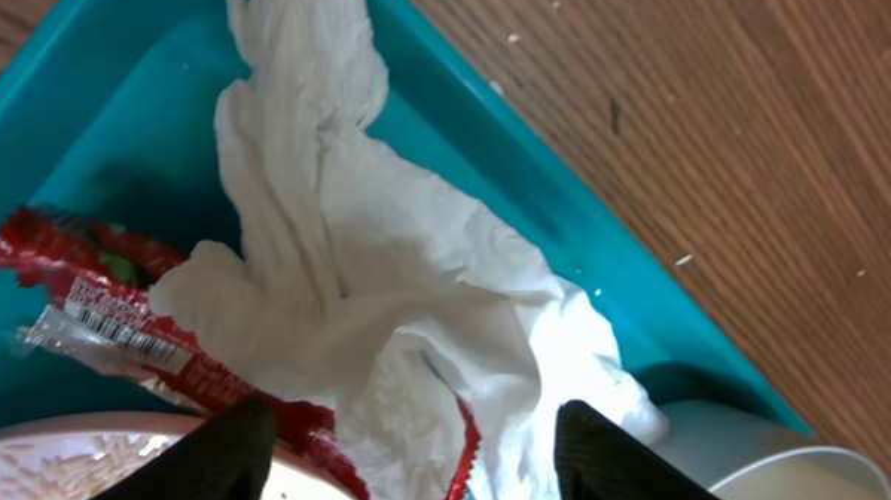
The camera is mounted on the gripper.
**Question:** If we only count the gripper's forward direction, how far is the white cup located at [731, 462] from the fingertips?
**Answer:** The white cup located at [731, 462]: 3.0 cm.

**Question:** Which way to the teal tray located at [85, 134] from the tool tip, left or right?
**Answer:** Left, as far as I can tell.

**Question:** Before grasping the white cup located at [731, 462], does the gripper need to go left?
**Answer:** Nope

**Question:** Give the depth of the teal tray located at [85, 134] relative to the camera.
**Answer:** 11.7 cm or so.

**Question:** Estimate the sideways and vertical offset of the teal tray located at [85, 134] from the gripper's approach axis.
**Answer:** Move 8.0 cm to the left and 4.6 cm up.

